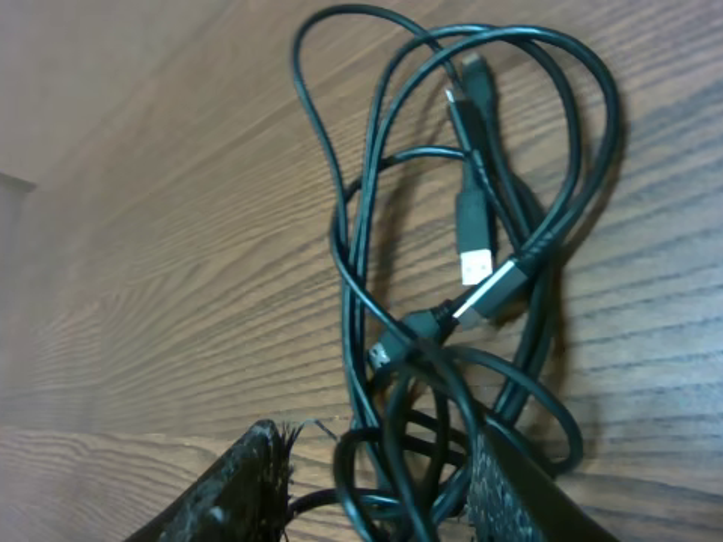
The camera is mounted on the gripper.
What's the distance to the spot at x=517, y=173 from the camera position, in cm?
19.1 cm
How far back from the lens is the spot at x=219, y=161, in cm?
37.8 cm
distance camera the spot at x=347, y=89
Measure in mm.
286 mm
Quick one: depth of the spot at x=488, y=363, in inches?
5.7 in
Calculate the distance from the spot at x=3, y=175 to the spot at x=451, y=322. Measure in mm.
911 mm
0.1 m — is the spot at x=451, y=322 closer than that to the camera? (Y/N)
N
